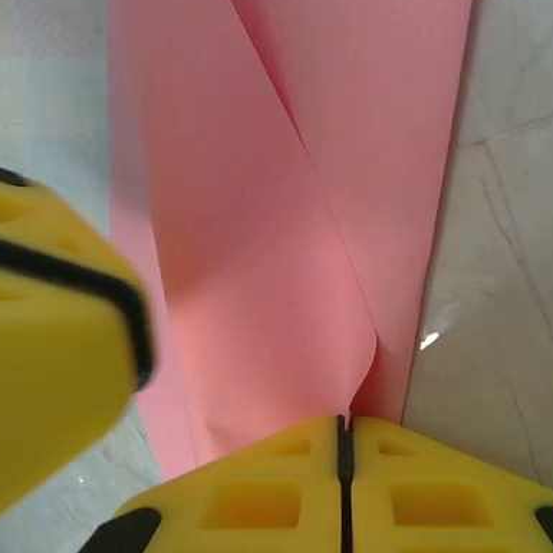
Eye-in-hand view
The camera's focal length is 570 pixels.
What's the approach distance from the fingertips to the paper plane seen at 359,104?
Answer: About 1.3 cm.
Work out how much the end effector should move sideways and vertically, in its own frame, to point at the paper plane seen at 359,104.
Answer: 0.2 cm to the right, 5.3 cm up.
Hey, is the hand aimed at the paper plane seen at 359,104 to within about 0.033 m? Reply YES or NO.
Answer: NO
